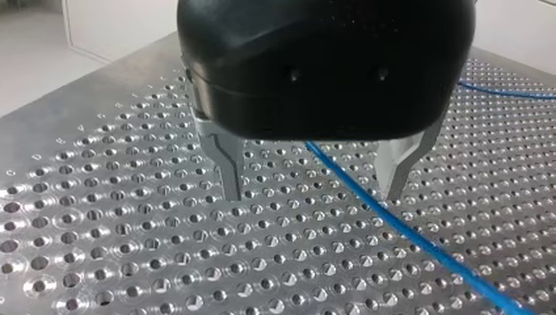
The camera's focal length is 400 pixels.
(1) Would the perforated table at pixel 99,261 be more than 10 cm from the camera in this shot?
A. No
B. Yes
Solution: B
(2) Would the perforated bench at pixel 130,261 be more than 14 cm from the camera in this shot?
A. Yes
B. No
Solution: A
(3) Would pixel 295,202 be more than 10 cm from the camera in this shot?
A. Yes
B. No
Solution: A
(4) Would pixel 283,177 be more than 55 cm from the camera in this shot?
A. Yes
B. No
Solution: B
